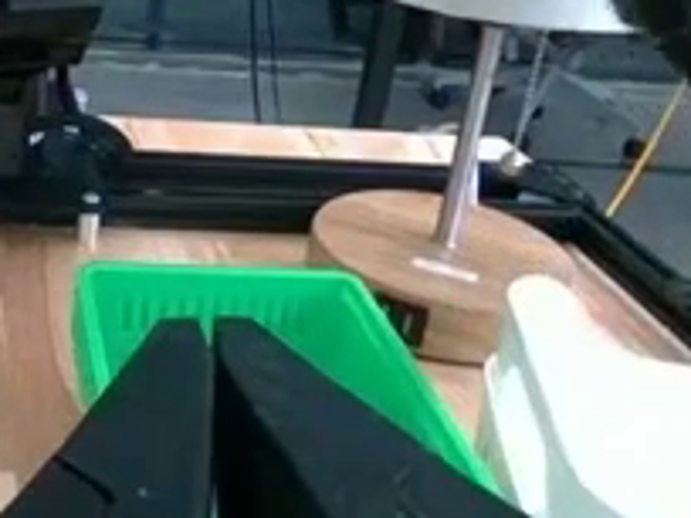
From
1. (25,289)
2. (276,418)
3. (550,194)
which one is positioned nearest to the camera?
(276,418)

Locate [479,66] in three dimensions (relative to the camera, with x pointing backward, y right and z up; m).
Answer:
(-0.558, 0.063, 0.096)

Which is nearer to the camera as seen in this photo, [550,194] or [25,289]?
[25,289]

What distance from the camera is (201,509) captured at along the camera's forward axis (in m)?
0.067

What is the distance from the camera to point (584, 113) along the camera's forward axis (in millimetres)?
3587

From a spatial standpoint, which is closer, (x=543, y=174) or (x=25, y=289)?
(x=25, y=289)

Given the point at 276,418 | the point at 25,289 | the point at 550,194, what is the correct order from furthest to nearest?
the point at 550,194
the point at 25,289
the point at 276,418

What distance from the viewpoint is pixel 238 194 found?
0.656 m

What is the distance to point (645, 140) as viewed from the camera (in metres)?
3.474

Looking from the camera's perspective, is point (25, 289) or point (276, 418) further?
point (25, 289)

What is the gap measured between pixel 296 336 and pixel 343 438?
0.398m

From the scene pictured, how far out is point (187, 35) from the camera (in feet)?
11.360

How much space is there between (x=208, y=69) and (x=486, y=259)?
9.802 ft

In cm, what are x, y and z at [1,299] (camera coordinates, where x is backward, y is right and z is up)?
(-52.1, -16.8, -2.1)

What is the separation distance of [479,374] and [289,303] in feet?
0.419

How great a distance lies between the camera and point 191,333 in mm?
100

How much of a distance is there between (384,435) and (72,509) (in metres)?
0.025

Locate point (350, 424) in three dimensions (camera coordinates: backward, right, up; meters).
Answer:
(-0.082, 0.000, -0.012)

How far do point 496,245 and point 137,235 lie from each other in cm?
19.4

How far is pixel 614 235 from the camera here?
70.0 centimetres

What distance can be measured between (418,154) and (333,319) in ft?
1.086

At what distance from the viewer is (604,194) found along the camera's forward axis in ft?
10.271

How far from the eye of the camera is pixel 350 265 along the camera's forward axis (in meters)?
0.559
